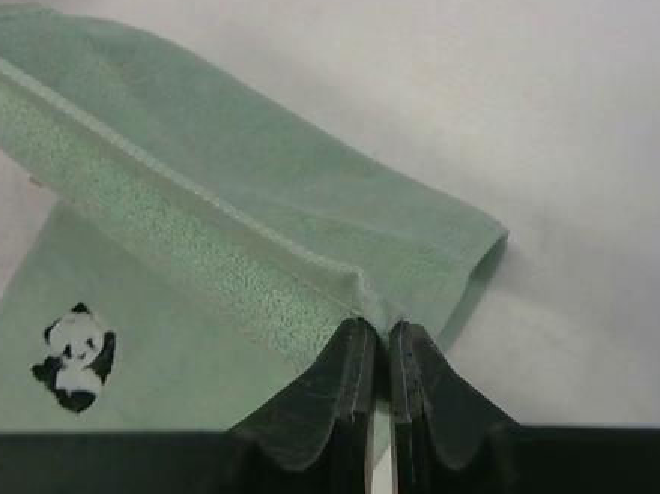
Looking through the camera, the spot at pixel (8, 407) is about 37.5 centimetres away.
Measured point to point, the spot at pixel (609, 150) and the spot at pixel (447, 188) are 9.4 centimetres apart.
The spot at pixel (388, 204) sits 32.7 centimetres from the camera.
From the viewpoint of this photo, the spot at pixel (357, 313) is 14.4 centimetres away.
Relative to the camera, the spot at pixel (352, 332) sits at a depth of 12.7 centimetres.
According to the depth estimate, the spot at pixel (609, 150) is 32.0 centimetres from the camera.
